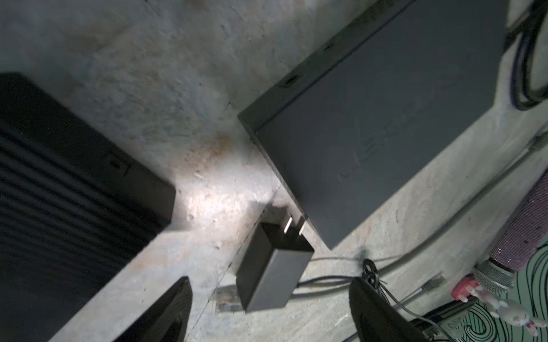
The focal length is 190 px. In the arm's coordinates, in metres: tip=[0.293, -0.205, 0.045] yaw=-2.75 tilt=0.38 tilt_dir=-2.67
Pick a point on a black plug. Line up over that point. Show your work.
Black plug: at (278, 253)
Where the gripper would land: (244, 229)
Error right in the picture ≈ 0.014 m
Error up in the picture ≈ 0.000 m
Picture right, in the arm's axes = (cos(yaw), sin(yaw)) = (cos(-2.75), sin(-2.75)) = (-0.924, -0.382)
Picture up, in the arm's axes = (-sin(yaw), cos(yaw)) = (0.382, -0.924)
Move = error right × picture right + error up × picture up = 0.014 × (-0.924, -0.382) + 0.000 × (0.382, -0.924) = (-0.013, -0.005) m
Target = tip + move = (0.293, -0.205) + (-0.013, -0.005) = (0.280, -0.210) m
Length of the move = √((-0.013)² + (-0.005)²) = 0.014 m
Already lined up (within 0.02 m)? 0.014 < 0.02, so yes
